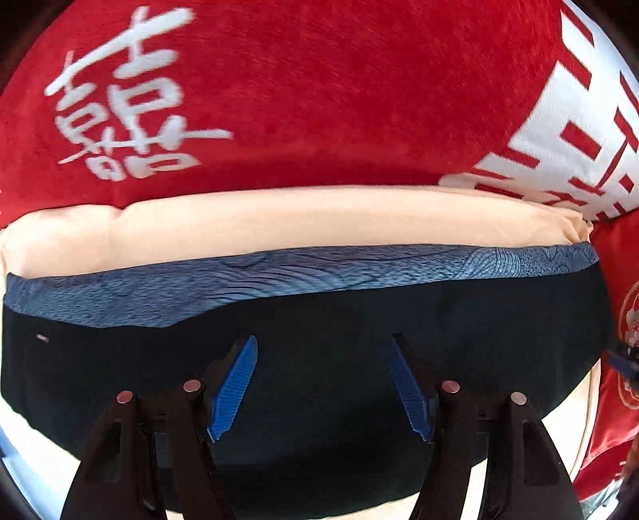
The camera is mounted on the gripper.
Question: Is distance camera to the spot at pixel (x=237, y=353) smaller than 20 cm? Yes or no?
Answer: yes

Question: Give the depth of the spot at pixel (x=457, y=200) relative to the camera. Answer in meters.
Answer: The spot at pixel (x=457, y=200) sits about 0.191 m away.

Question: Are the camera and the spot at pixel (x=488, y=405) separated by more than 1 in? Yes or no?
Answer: yes

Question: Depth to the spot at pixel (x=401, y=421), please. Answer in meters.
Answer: Looks like 0.137 m.

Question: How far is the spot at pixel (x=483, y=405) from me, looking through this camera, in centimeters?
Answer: The depth is 6.4 cm.

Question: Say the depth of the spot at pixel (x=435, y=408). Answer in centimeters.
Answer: 6.7 cm or so.

